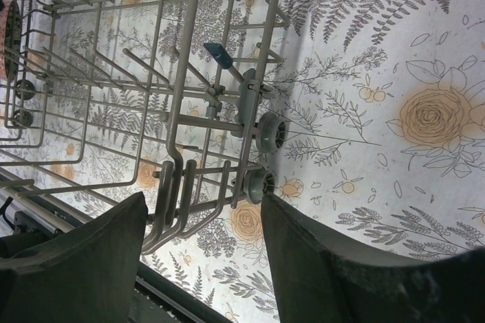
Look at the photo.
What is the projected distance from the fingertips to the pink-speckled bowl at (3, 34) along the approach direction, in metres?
Approx. 0.293 m
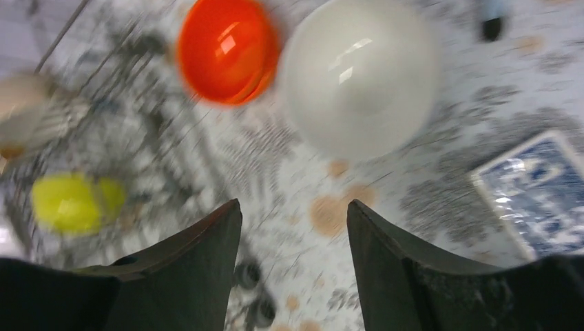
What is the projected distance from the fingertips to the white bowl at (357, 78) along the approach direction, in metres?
Approx. 0.108 m
